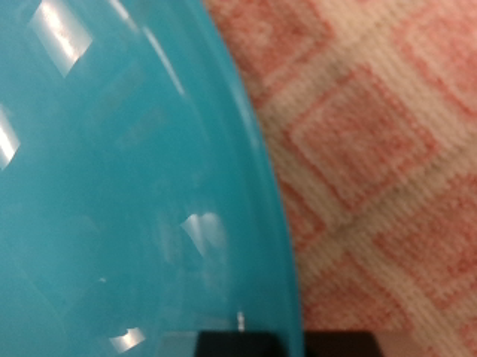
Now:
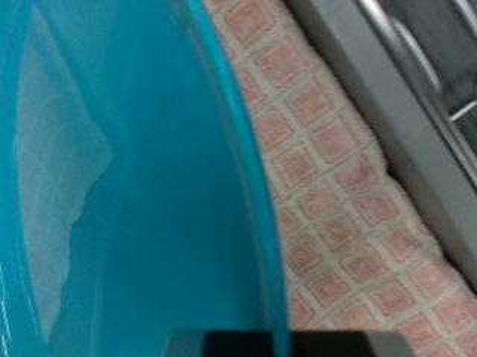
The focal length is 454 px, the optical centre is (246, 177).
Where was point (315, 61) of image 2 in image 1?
out of view
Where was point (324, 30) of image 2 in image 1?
out of view
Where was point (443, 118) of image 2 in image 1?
out of view
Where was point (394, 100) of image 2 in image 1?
out of view
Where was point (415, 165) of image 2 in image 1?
out of view
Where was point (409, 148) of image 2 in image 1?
out of view
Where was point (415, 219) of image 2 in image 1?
out of view
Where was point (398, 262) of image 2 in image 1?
out of view
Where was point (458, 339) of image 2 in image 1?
out of view
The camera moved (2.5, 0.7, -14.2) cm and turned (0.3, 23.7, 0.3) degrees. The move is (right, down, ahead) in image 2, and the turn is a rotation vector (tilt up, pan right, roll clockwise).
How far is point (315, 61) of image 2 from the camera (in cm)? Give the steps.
Match in image 1: out of view, so can't triangulate
Depth ≈ 20.3 cm
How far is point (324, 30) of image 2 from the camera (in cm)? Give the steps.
Match in image 1: out of view, so can't triangulate
Depth ≈ 18.9 cm
